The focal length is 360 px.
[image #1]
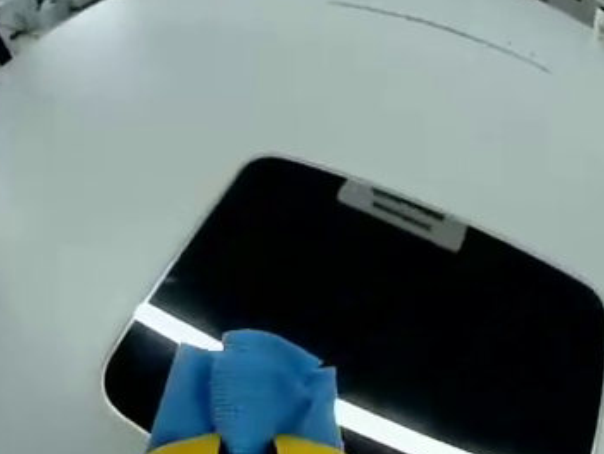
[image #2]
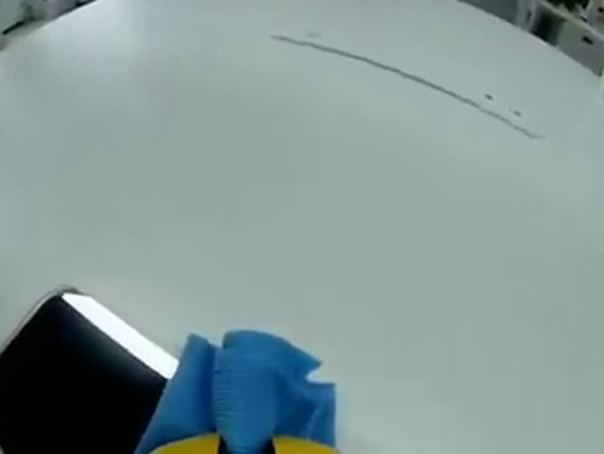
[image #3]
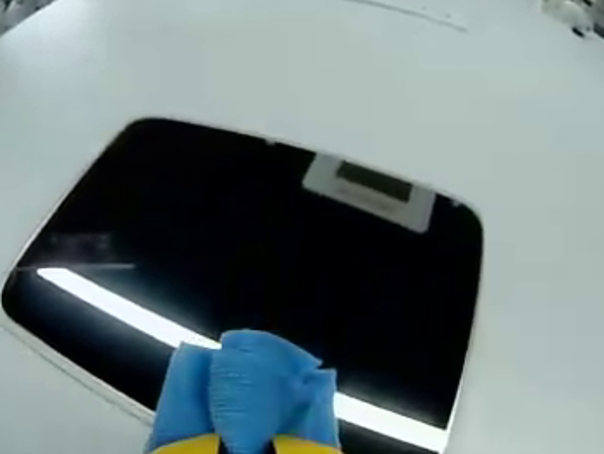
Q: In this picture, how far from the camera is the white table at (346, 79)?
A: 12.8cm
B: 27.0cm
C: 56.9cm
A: B
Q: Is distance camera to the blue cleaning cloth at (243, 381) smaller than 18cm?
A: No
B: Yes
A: B
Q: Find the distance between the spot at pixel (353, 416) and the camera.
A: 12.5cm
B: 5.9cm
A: A
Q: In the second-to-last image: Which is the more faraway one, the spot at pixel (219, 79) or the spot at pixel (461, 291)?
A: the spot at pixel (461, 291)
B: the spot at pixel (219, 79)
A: B
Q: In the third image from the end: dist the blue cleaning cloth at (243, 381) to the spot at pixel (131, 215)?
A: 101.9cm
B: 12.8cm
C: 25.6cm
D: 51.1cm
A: B
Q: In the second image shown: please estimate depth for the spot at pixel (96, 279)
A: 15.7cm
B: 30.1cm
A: A
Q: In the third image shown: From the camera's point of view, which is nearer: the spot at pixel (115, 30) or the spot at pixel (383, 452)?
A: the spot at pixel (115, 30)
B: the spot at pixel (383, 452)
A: B
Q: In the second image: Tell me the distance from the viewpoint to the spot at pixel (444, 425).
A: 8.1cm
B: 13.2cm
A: B
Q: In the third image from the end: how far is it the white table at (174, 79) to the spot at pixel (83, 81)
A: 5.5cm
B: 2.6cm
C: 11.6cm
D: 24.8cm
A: C
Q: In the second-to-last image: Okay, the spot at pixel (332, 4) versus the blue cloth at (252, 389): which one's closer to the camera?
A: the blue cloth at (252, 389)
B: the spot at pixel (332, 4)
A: A
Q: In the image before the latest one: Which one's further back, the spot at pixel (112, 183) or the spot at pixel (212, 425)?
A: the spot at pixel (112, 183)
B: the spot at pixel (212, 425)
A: A
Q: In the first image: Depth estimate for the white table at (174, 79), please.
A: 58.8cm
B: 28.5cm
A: B
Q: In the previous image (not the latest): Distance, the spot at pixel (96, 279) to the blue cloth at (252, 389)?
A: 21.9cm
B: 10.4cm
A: B
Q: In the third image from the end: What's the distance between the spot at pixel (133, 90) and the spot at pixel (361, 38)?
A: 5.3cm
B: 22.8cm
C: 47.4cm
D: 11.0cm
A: B
